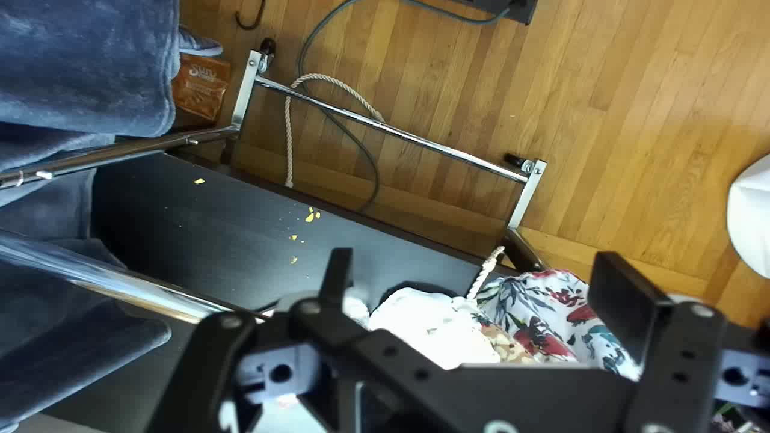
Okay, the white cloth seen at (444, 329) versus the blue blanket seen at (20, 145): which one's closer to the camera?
the blue blanket
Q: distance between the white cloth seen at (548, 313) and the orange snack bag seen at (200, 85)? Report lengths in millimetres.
974 millimeters
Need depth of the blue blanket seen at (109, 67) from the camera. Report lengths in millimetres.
409 millimeters
